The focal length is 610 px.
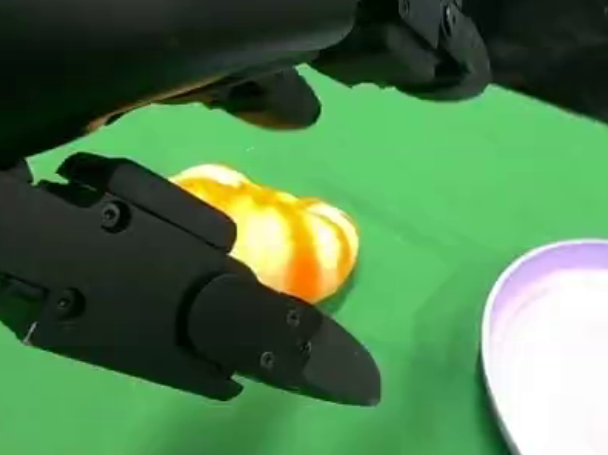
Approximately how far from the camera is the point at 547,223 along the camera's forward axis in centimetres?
37.2

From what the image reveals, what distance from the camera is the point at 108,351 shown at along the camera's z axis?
0.300 feet

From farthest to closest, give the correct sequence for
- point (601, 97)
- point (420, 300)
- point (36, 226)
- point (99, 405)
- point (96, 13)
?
point (601, 97) → point (420, 300) → point (99, 405) → point (36, 226) → point (96, 13)

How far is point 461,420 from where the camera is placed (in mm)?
258

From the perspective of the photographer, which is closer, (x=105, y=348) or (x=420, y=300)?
(x=105, y=348)

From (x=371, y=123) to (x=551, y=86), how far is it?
0.58m

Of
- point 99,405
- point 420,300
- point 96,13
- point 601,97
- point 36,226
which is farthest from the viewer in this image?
point 601,97

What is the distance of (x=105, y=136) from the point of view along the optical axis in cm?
37.9

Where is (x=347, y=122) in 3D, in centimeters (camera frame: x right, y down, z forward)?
(3.1, -7.6, 43.2)

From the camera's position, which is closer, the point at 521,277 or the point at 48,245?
the point at 48,245

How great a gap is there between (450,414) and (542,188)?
20.5 centimetres

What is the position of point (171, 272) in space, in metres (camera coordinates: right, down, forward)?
(-0.020, 0.007, 0.098)

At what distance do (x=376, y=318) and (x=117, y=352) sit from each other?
0.702 ft

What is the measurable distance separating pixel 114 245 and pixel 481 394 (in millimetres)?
219

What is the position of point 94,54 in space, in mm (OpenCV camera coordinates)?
(-21, -18, 63)

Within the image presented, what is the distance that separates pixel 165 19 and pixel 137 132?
0.33 meters

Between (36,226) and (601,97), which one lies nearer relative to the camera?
(36,226)

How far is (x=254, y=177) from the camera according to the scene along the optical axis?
0.37m

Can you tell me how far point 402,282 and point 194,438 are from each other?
0.431 feet

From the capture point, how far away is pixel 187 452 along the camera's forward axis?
23.4 centimetres

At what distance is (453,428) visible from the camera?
25.5 cm

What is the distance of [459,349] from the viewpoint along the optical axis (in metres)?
0.29

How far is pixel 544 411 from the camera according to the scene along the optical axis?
0.26m
